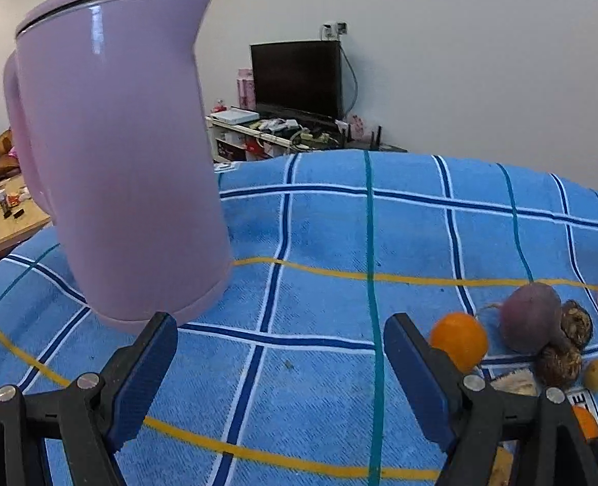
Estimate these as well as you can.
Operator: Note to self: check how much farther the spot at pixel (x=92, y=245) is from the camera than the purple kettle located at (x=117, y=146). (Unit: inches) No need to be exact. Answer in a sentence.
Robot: The extra depth of the spot at pixel (x=92, y=245) over the purple kettle located at (x=117, y=146) is 1 in.
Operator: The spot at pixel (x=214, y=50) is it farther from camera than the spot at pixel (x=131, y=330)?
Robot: Yes
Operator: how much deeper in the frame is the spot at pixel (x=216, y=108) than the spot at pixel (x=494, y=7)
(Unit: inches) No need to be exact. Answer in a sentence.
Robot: The spot at pixel (x=216, y=108) is farther from the camera than the spot at pixel (x=494, y=7) by 58 in.
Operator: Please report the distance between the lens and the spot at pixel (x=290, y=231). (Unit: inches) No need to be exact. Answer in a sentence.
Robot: The picture puts the spot at pixel (x=290, y=231) at a depth of 11 in.
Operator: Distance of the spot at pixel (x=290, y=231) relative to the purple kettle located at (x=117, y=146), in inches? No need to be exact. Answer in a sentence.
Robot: The vector from the purple kettle located at (x=117, y=146) to the spot at pixel (x=290, y=231) has a length of 7 in.
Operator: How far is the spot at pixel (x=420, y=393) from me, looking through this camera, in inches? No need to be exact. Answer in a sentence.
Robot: From the viewpoint of this photo, the spot at pixel (x=420, y=393) is 3 in away.
